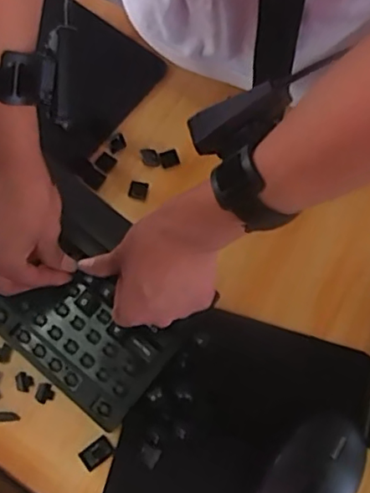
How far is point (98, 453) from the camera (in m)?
0.486
